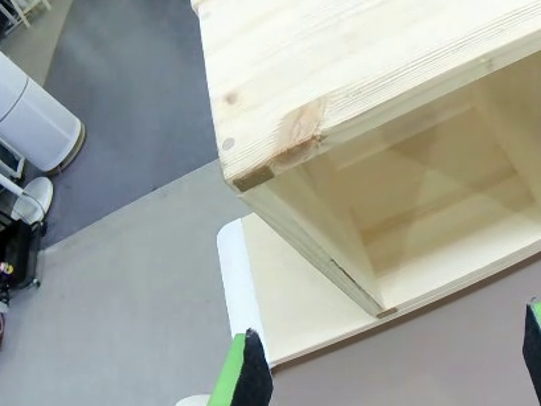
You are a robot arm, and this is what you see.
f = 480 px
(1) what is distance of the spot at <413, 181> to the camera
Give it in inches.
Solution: 19.6
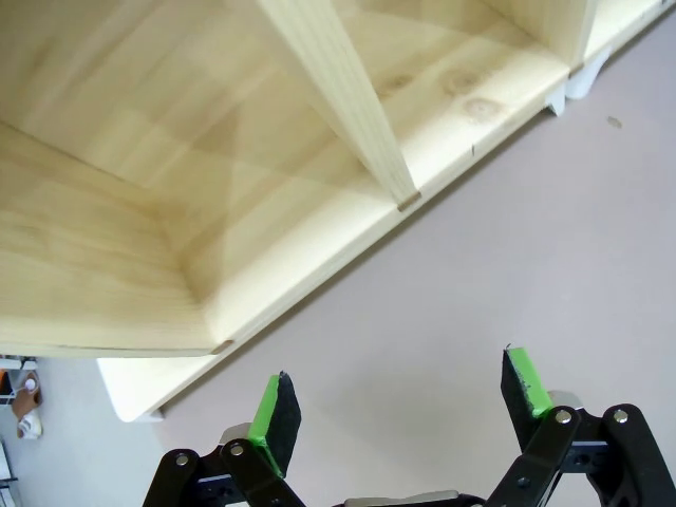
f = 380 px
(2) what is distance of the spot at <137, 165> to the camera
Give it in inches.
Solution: 12.6
